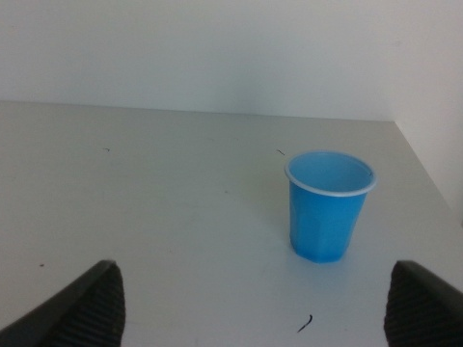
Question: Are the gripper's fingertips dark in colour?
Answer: Yes, they're black

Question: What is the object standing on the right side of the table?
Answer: A blue cup

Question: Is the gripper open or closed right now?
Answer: The gripper is open, with its two fingers apart.

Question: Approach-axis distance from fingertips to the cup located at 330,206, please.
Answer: 19.7 centimeters

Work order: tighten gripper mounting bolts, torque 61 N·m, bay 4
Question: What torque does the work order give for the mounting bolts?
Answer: 61 N·m

